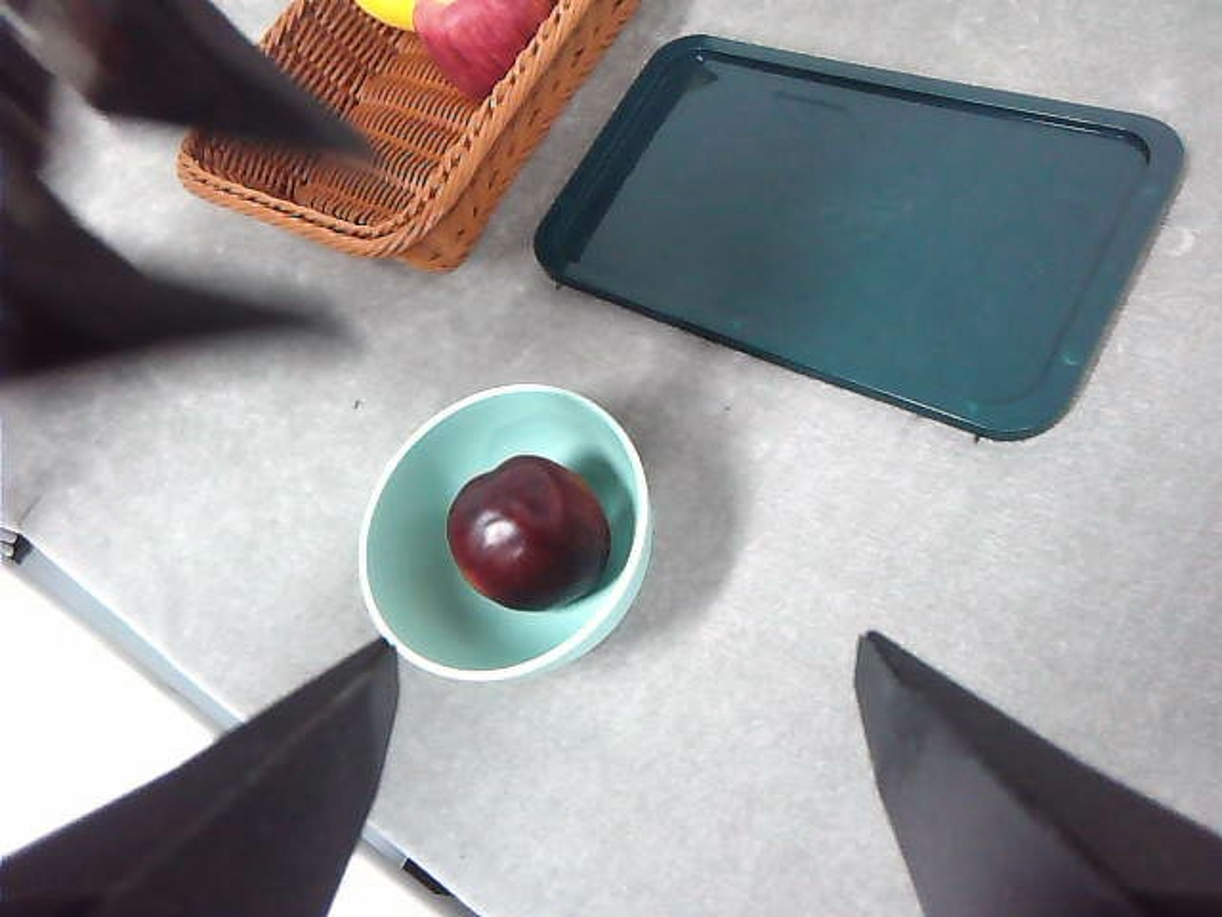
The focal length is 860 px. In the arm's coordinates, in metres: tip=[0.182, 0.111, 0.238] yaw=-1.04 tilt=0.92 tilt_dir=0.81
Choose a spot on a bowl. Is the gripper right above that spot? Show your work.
Bowl: pixel (411, 574)
Spot straight below the gripper: (833, 823)
Offset right in the picture: about -0.146 m
Offset up in the picture: about 0.089 m
Picture right, in the arm's axes = (cos(yaw), sin(yaw)) = (cos(-1.04), sin(-1.04)) = (0.506, -0.862)
Picture up, in the arm's axes = (-sin(yaw), cos(yaw)) = (0.862, 0.506)
Move = offset right * picture right + offset up * picture up = -0.146 * (0.506, -0.862) + 0.089 * (0.862, 0.506) = (0.003, 0.171) m
Target = tip + move = (0.182, 0.111) + (0.003, 0.171) = (0.185, 0.282) m
Distance to move = sqrt(0.003^2 + 0.171^2) = 0.171 m
Lined up (within 0.02 m)? 0.171 >= 0.02, so no
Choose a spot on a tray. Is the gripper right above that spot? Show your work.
Tray: pixel (858, 230)
Spot straight below the gripper: (833, 823)
Offset right in the picture: about 0.041 m
Offset up in the picture: about 0.250 m
Picture right, in the arm's axes = (cos(yaw), sin(yaw)) = (cos(-1.04), sin(-1.04)) = (0.506, -0.862)
Picture up, in the arm's axes = (-sin(yaw), cos(yaw)) = (0.862, 0.506)
Move = offset right * picture right + offset up * picture up = 0.041 * (0.506, -0.862) + 0.250 * (0.862, 0.506) = (0.236, 0.091) m
Target = tip + move = (0.182, 0.111) + (0.236, 0.091) = (0.418, 0.202) m
Distance to move = sqrt(0.236^2 + 0.091^2) = 0.253 m
Lined up (within 0.02 m)? 0.253 >= 0.02, so no
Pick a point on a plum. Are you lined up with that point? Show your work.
Plum: pixel (529, 533)
Spot straight below the gripper: (833, 823)
Offset right in the picture: about -0.086 m
Offset up in the picture: about 0.090 m
Picture right, in the arm's axes = (cos(yaw), sin(yaw)) = (cos(-1.04), sin(-1.04)) = (0.506, -0.862)
Picture up, in the arm's axes = (-sin(yaw), cos(yaw)) = (0.862, 0.506)
Move = offset right * picture right + offset up * picture up = -0.086 * (0.506, -0.862) + 0.090 * (0.862, 0.506) = (0.034, 0.120) m
Target = tip + move = (0.182, 0.111) + (0.034, 0.120) = (0.216, 0.231) m
Distance to move = sqrt(0.034^2 + 0.120^2) = 0.125 m
Lined up (within 0.02 m)? 0.125 >= 0.02, so no
